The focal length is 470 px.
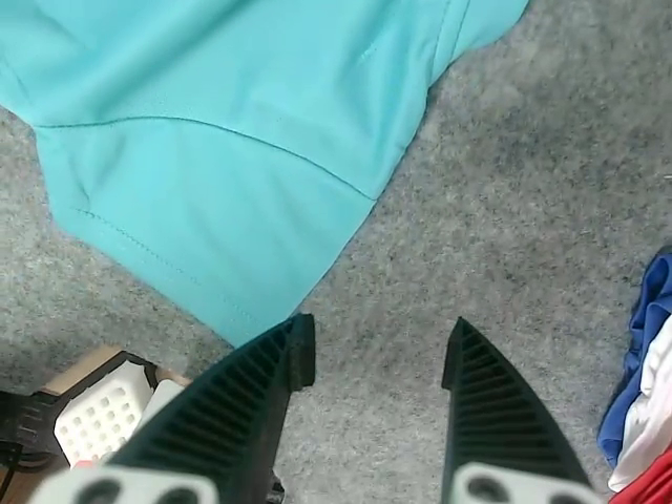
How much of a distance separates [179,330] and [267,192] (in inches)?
3.45

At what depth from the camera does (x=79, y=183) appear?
0.681 ft

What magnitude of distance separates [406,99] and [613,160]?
0.09m

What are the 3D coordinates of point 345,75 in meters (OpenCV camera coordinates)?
(0.000, -0.069, 0.186)

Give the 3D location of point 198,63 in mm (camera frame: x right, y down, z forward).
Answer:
(-57, -74, 186)

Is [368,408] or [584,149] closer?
[584,149]

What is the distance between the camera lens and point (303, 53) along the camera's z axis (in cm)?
18.3

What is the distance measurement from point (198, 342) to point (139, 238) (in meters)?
0.06

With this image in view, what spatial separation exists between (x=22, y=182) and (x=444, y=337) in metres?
0.21

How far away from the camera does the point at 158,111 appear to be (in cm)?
19.4

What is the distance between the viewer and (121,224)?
8.47 inches

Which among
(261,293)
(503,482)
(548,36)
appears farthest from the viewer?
(261,293)

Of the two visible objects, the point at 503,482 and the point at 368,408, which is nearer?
the point at 503,482

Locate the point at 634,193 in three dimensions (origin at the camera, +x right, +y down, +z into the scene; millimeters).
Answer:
(123, -25, 202)

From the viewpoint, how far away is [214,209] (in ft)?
0.69

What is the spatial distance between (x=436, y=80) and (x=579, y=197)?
0.08 m

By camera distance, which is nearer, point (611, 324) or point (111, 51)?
point (111, 51)

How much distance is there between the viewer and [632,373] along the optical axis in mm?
240

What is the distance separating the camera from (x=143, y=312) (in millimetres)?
235

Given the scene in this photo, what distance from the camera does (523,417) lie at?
9.0 centimetres

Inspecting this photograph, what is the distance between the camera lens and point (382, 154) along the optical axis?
198mm

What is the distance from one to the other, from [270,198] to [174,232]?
48 mm

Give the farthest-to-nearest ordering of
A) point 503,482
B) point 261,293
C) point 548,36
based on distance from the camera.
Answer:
1. point 261,293
2. point 548,36
3. point 503,482
